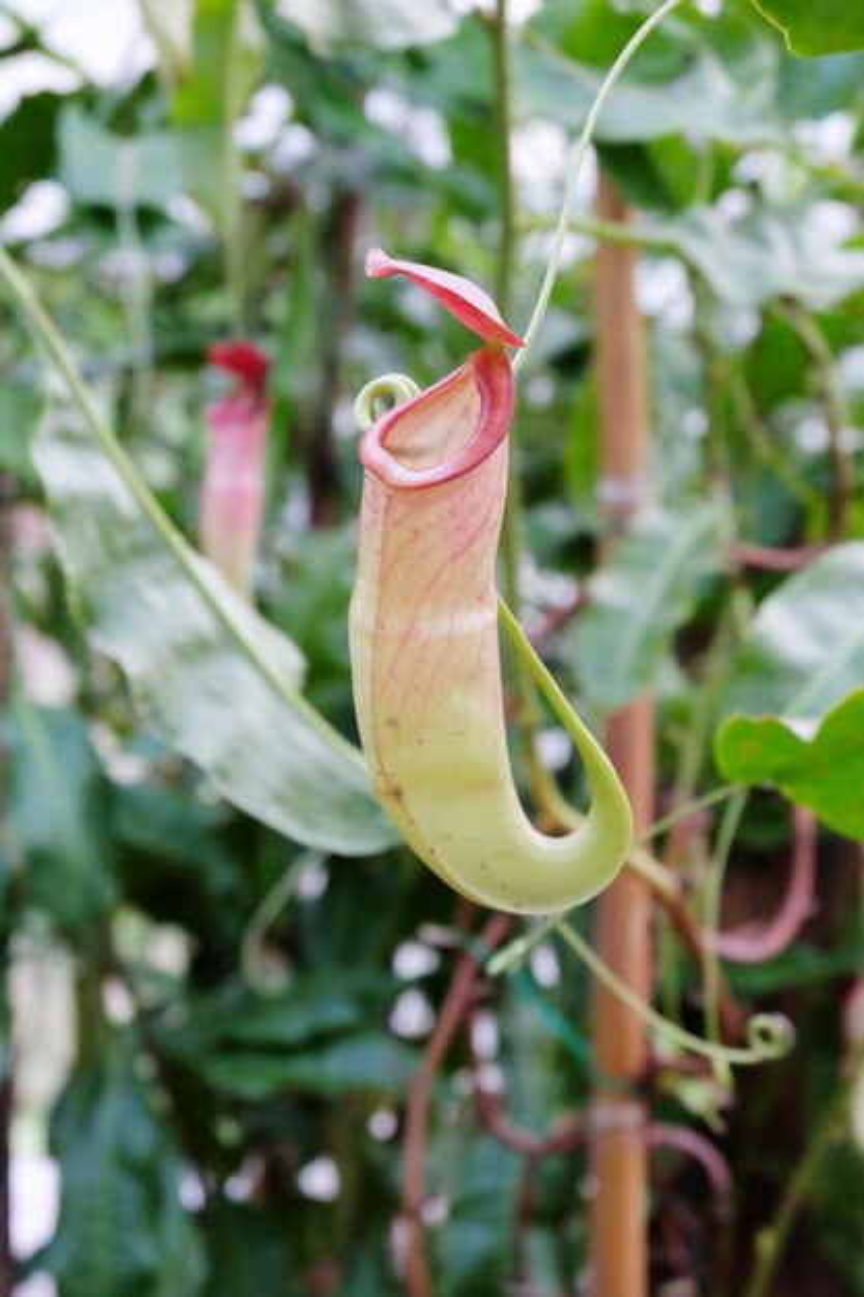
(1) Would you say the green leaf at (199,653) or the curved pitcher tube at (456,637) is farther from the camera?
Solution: the green leaf
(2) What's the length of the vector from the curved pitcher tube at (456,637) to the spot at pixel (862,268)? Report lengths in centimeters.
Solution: 33.0 centimetres
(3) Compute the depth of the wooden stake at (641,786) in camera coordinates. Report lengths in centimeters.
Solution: 71.9 centimetres
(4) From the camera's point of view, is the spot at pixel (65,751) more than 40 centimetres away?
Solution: yes
